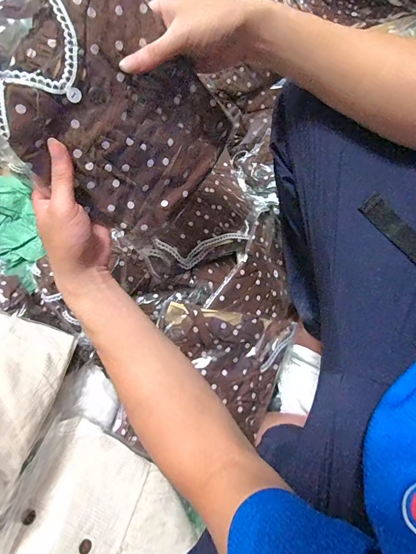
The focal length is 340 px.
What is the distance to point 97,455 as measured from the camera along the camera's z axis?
519 millimetres

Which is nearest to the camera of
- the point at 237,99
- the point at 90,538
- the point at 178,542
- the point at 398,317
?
the point at 398,317

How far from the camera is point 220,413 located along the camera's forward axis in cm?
38.0

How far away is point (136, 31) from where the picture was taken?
0.967 feet

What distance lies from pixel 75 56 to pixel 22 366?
1.220 ft

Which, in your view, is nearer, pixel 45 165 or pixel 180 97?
pixel 45 165

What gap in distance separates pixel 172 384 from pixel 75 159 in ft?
0.80

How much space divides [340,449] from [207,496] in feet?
0.43

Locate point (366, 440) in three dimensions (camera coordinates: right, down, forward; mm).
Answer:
(134, 136, 324)

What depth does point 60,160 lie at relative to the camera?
0.971ft

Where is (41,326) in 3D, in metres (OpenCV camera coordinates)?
(-0.235, 0.067, 0.483)

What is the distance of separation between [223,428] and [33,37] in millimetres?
399

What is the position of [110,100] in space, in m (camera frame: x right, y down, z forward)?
(-0.094, -0.169, 0.303)

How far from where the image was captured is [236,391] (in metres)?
0.56

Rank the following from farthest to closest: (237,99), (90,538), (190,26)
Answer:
1. (237,99)
2. (90,538)
3. (190,26)

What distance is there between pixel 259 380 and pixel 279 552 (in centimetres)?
30.2

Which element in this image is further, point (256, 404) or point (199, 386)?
point (256, 404)

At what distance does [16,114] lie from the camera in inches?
10.59

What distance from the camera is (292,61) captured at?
32.3 cm

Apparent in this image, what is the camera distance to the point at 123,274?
0.54 meters

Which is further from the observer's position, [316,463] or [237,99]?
[237,99]

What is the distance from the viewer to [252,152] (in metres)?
0.68

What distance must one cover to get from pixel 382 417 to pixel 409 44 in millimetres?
340
